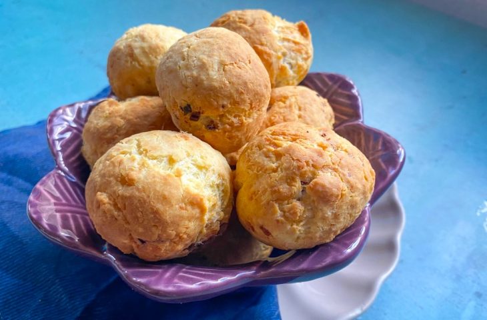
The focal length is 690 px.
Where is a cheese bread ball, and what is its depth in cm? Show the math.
Location: (159, 195)
Opposite edges: (87, 205), (231, 183)
Size in the image = √((231 − 87)² + (205 − 183)²) = 146 px
Actual size ≈ 5.9 cm
Depth = focal length × actual size / size in the image = 690 × 5.9 / 146 = 27.9 cm
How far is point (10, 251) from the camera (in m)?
0.34
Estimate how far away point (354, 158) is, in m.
0.29
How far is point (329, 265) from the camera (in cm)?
27.7
